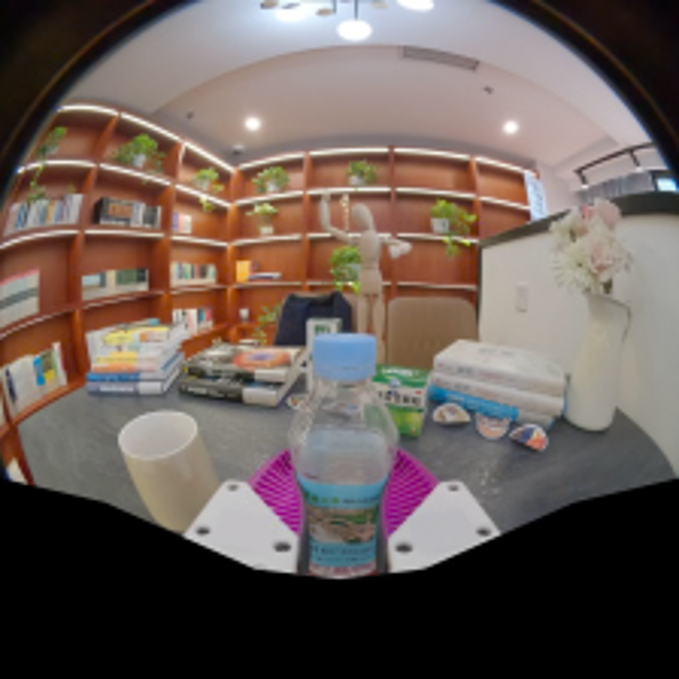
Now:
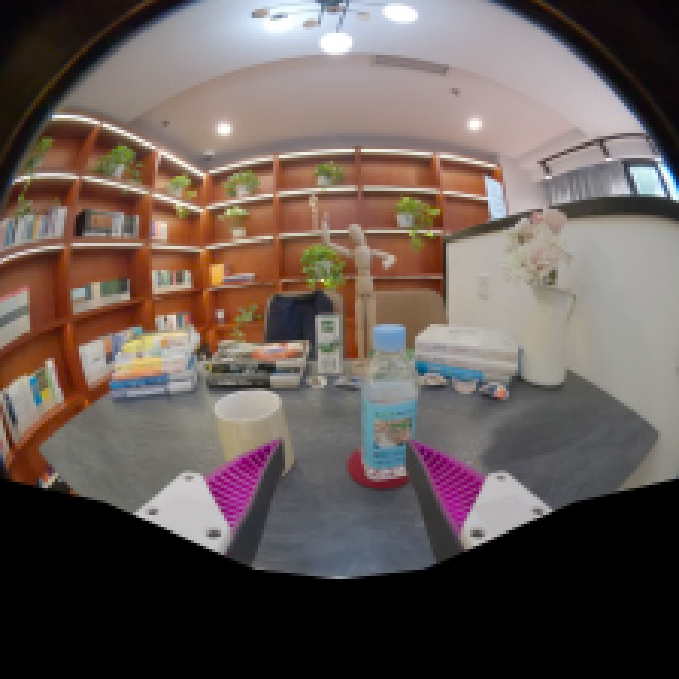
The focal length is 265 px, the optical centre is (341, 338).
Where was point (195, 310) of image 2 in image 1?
[217, 306]
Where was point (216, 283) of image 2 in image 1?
[241, 280]
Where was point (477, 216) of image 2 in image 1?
[514, 225]
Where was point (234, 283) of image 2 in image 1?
[260, 281]
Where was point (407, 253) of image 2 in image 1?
[442, 260]
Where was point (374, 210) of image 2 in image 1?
[408, 213]
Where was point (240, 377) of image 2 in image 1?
[212, 386]
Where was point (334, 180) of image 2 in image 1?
[367, 180]
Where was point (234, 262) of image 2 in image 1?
[262, 259]
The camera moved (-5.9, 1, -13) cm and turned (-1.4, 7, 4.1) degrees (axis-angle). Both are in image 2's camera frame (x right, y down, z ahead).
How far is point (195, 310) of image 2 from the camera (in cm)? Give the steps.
Match in image 1: (217, 306)
Lens distortion: too large to triangulate
Depth by eye ≈ 250.2 cm
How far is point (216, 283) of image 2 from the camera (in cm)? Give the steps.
Match in image 1: (241, 280)
Lens distortion: too large to triangulate
Depth by eye ≈ 239.7 cm
